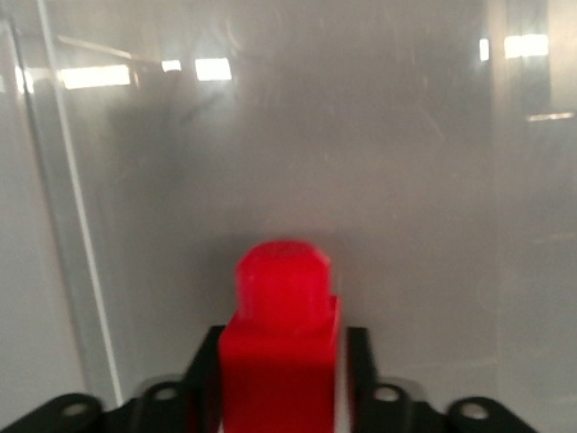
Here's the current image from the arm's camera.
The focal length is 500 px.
<question>depth of point (9, 213)
Report lengths in cm. A rough figure will do. Number only.</question>
<answer>18</answer>
<question>Less than 27 centimeters from the camera: is that where point (278, 81) is? (yes/no)</question>
<answer>yes</answer>
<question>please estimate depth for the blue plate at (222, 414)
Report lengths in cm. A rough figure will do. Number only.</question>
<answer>blue plate not visible</answer>
